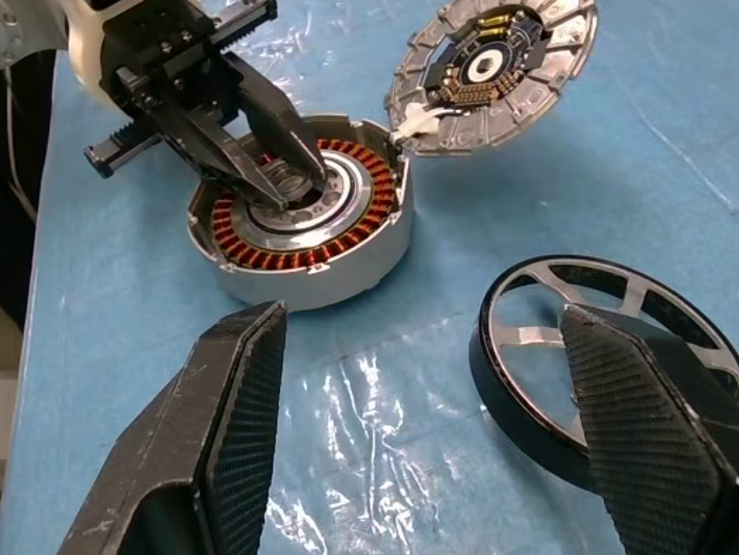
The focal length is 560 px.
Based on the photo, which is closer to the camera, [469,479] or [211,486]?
[211,486]

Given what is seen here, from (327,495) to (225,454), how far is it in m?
0.127

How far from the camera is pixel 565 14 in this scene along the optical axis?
0.206 meters

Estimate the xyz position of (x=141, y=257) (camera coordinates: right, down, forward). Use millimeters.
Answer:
(-109, -10, 264)

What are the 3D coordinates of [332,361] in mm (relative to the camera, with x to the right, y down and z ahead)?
(-14, 32, 214)

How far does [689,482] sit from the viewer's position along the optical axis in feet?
0.218

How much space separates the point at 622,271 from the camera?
203mm

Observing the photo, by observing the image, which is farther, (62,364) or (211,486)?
(62,364)

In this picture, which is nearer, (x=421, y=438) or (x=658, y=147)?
(x=421, y=438)

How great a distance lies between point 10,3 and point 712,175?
329mm

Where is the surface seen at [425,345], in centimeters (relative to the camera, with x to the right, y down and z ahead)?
(2.1, 2.6, 21.3)

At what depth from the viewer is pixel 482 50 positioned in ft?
0.774

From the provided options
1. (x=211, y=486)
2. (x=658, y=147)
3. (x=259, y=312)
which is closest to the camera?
(x=211, y=486)

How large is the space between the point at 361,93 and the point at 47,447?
239 millimetres

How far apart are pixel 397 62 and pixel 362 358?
0.209 m

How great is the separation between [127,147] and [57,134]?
15.5 cm

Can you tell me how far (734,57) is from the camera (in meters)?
0.298

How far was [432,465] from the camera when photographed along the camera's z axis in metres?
0.185

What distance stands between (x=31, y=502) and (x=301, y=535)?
0.330 ft

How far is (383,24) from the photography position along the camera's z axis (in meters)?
0.377

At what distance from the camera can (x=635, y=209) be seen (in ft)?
0.791

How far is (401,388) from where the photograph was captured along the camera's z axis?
0.667 feet

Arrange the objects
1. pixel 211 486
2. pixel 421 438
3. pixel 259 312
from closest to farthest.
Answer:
pixel 211 486 < pixel 259 312 < pixel 421 438
